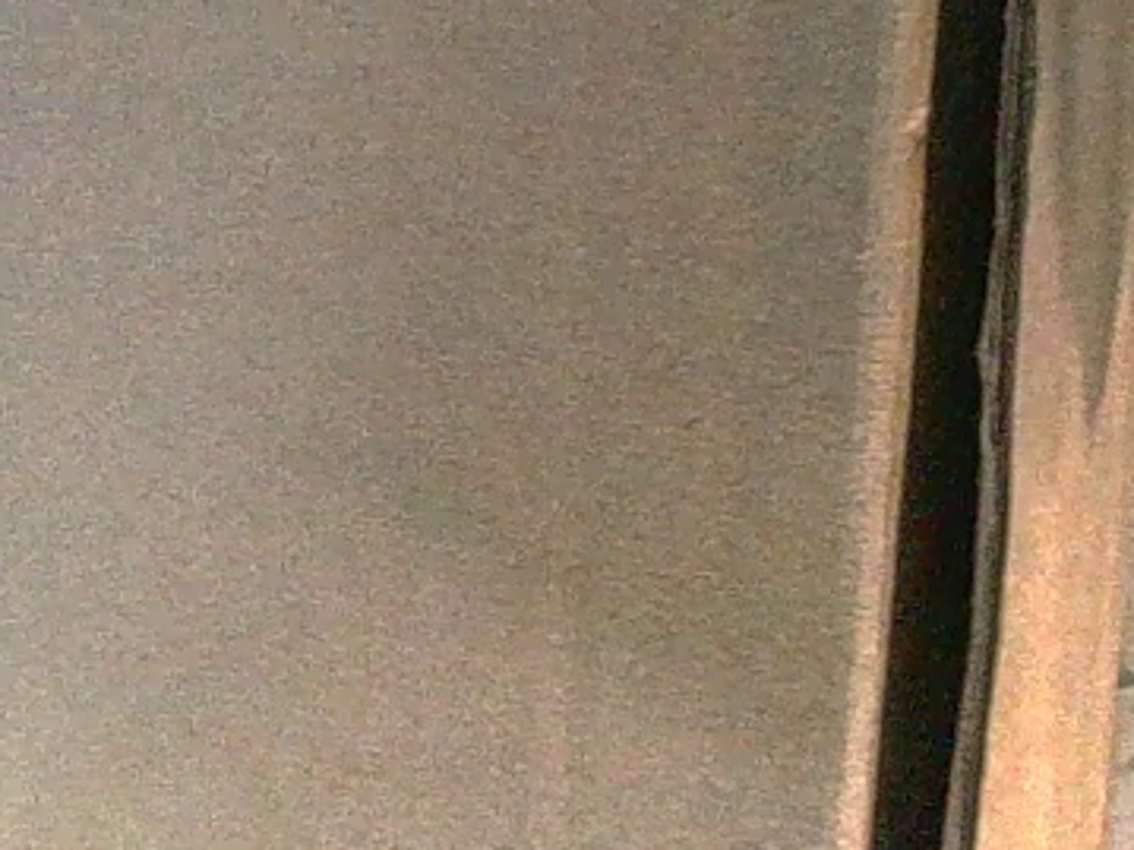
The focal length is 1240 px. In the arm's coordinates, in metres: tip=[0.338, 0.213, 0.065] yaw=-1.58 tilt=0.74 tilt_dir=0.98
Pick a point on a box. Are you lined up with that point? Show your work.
Box: pixel (367, 263)
Going straight down, the gripper lands at: (769, 616)
Error right in the image ~ -0.044 m
Error up in the image ~ 0.033 m
Image right, in the arm's axes = (cos(yaw), sin(yaw)) = (cos(-1.58), sin(-1.58)) = (-0.009, -1.000)
Image up, in the arm's axes = (-sin(yaw), cos(yaw)) = (1.000, -0.009)
Move = error right * image right + error up * image up = -0.044 * (-0.009, -1.000) + 0.033 * (1.000, -0.009) = (0.033, 0.044) m
Goal = tip + move = (0.338, 0.213) + (0.033, 0.044) = (0.371, 0.257) m
Distance to move = sqrt(0.033**2 + 0.044**2) = 0.055 m
Lined up (within 0.02 m)? 0.055 >= 0.02, so no
